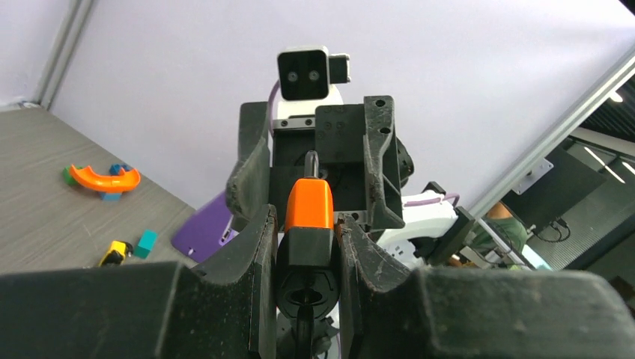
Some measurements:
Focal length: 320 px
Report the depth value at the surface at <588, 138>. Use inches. 178 in
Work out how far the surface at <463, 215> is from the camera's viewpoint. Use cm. 50 cm
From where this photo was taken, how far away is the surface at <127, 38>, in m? 0.74 m
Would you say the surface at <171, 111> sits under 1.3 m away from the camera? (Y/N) Y
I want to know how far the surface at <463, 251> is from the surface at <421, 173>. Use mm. 338 mm
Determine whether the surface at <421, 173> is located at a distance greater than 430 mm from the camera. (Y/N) Y
